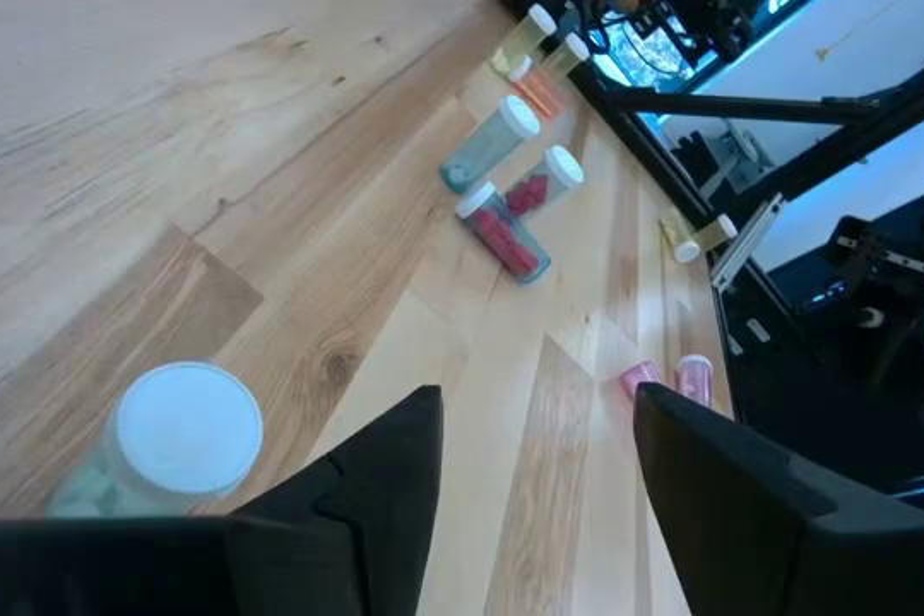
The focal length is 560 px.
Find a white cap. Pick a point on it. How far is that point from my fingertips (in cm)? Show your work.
Where the fingertips would meet: at (539, 410), depth ≈ 11.0 cm
White cap: at (519, 117), depth ≈ 30.5 cm
Ahead = object depth - fingertip depth = 30.5 - 11.0 = 19.5 cm
Right of the fingertips ≈ 0.7 cm
Down from the fingertips ≈ -12.7 cm
Distance = √(ahead² + right² + down²) = √(19.5² + 0.7² + (-12.7)²) = 23.3 cm
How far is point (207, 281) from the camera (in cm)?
19.1
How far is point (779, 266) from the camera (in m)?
0.858
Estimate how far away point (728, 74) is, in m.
0.702
